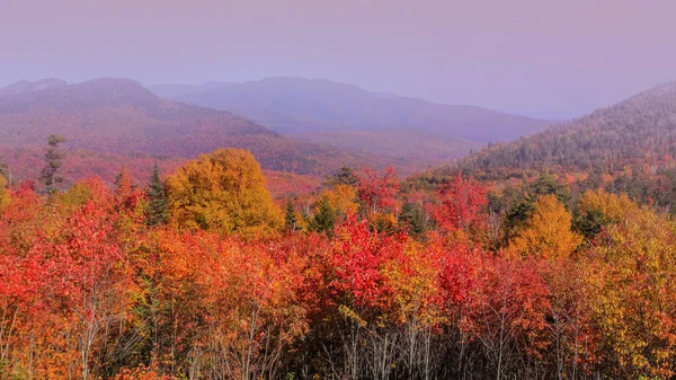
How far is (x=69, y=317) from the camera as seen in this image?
51.4ft

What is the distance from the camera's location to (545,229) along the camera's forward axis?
4184 cm

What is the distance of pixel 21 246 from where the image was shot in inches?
861

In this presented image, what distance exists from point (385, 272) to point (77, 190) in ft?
182

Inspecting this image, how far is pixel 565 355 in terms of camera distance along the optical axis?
17781 millimetres

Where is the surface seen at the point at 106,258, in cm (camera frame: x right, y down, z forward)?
(-865, 257, 1552)

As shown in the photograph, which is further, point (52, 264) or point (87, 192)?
point (87, 192)

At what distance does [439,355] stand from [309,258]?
8.99 metres

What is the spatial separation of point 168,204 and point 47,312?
87.3 feet

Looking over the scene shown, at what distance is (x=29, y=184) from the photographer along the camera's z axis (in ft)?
234

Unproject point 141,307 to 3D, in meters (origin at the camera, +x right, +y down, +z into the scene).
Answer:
(-10.43, 6.21, 22.02)

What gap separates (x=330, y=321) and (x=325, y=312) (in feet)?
3.24

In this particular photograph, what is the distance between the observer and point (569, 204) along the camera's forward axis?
209 feet

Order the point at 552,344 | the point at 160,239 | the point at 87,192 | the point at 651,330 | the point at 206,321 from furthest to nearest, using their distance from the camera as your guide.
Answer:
the point at 87,192, the point at 160,239, the point at 552,344, the point at 206,321, the point at 651,330

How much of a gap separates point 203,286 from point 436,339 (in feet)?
38.7

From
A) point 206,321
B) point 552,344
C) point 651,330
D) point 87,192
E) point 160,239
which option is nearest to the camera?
point 651,330

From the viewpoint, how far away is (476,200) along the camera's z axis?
6128 cm

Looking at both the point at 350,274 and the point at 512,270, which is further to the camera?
the point at 512,270

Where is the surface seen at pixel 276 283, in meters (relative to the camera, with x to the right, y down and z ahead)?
(-2.32, 3.53, 15.68)

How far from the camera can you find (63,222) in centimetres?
1862

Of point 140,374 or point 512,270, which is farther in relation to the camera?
point 512,270

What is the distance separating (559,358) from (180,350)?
1560 cm

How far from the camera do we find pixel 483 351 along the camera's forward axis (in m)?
19.5
